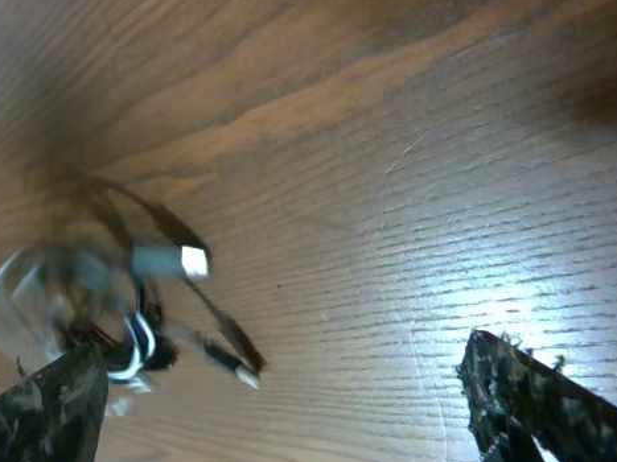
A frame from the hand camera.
I want to know how far the point at <591, 378> is from the camera. In cm, please. Number only. 15.5
Which one's further back, the point at <148, 400> or the point at <73, 77>? point at <148, 400>
Between the point at <591, 378> and the point at <254, 438>, how far is it, in cm? Number only. 18.8
Tell me the distance from the camera to the point at <77, 367>. In cm, please. Number only. 8.8
What's the camera depth reading for the point at <254, 438>, in cm? Number only. 26.4
how far away is the point at <202, 420> from the camera in this shot
In cm, please. Number only. 28.7
